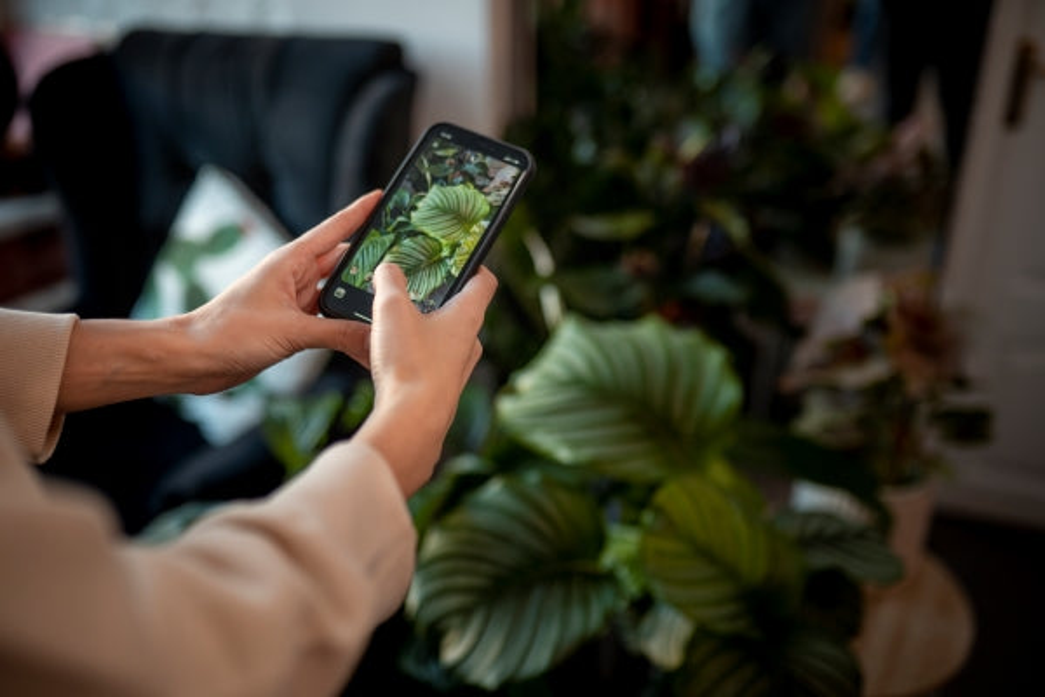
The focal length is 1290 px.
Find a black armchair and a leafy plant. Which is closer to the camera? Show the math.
Black armchair: pixel (145, 180), depth: about 222.7 cm
Leafy plant: pixel (631, 530), depth: about 155.5 cm
Compare the depths: 155.5 < 222.7
Closer: leafy plant
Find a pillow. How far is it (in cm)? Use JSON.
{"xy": [208, 270], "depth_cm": 199.6}
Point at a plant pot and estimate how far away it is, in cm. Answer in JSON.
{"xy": [897, 504], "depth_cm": 175.2}
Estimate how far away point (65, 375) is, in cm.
112.8
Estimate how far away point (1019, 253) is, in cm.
234.3
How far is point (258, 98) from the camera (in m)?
2.064
